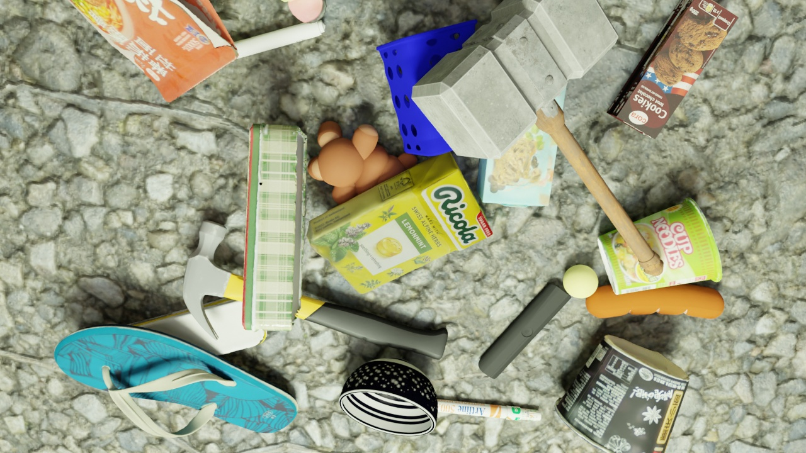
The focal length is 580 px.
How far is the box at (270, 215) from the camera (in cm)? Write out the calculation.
Edges: (279, 125), (270, 330)
Physical size ~ 21.4 cm
Apparent size = sqrt((279 - 270)**2 + (330 - 125)**2) = 205 px
Distance = focal length * physical size / apparent size = 580 * 21.4 / 205 = 60.5 cm
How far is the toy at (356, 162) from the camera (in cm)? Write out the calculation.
Edges: (309, 162), (417, 162)
Physical size ~ 12.0 cm
Apparent size = 417 - 309 = 108 px
Distance = focal length * physical size / apparent size = 580 * 12.0 / 108 = 64.4 cm
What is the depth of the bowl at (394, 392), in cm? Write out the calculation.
Edges: (338, 399), (438, 399)
Physical size ~ 12.3 cm
Apparent size = 438 - 338 = 100 px
Distance = focal length * physical size / apparent size = 580 * 12.3 / 100 = 71.3 cm
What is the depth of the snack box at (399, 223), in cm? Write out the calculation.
Edges: (319, 255), (467, 182)
Physical size ~ 18.2 cm
Apparent size = sqrt((467 - 319)**2 + (255 - 182)**2) = 165 px
Distance = focal length * physical size / apparent size = 580 * 18.2 / 165 = 64.0 cm
